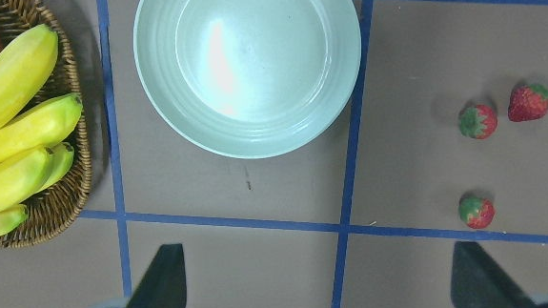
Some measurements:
the plate at (247,34) ahead of fingertips along the gripper's axis = 0.260 meters
the strawberry at (531,101) lateral displacement relative to the gripper = right by 0.196 meters
the plate at (247,34) alignment move from the gripper axis = left by 0.052 meters / up by 0.084 meters
